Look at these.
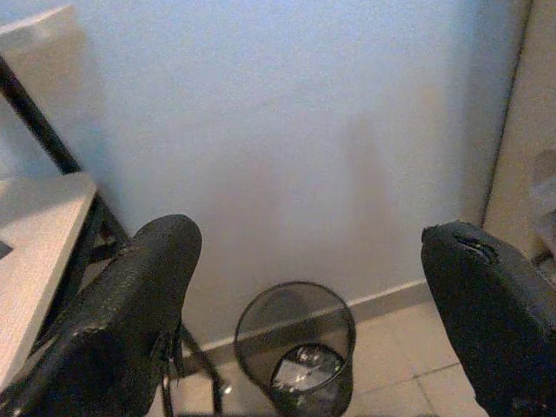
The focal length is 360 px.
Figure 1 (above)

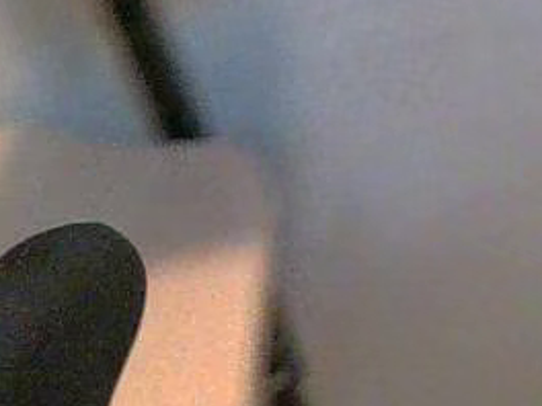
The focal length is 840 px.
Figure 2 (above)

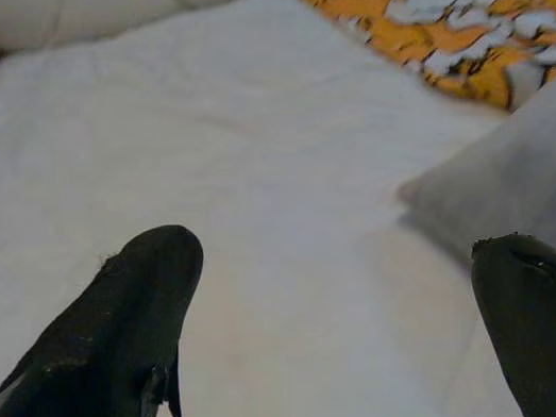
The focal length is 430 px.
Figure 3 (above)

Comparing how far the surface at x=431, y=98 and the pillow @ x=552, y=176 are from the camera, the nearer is the pillow @ x=552, y=176.
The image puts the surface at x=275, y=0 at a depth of 965 millimetres.
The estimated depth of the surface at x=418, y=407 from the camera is 277 millimetres.
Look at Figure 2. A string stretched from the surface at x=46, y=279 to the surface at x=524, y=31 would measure 378 millimetres.
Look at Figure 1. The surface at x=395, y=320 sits 966 millimetres from the camera.
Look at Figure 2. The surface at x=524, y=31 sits 419 millimetres from the camera.
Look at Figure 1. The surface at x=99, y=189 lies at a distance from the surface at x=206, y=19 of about 315 millimetres.
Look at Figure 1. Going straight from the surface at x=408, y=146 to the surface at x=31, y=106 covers 591 millimetres.
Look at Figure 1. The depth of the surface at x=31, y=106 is 461 millimetres.
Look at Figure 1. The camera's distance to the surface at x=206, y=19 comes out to 459 millimetres.
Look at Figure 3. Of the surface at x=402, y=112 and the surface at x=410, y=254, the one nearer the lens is the surface at x=410, y=254.
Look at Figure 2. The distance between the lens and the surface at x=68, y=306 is 82 millimetres.
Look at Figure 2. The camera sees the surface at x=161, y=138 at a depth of 409 millimetres.
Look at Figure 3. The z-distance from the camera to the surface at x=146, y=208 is 492 millimetres.
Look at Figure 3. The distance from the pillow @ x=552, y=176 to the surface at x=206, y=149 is 405 millimetres.
